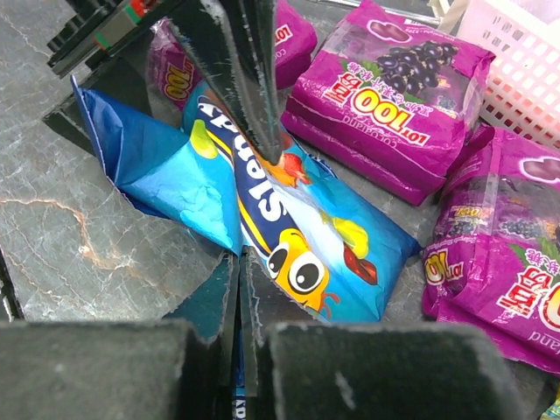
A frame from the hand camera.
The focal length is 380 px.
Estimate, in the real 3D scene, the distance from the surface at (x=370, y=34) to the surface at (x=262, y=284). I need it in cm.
29.2 cm
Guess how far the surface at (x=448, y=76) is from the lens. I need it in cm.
31.3 cm
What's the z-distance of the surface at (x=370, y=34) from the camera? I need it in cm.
32.6 cm
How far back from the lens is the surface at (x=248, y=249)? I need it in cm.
13.6 cm
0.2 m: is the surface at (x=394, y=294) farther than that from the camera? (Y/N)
Y
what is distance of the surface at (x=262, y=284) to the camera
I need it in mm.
101 mm
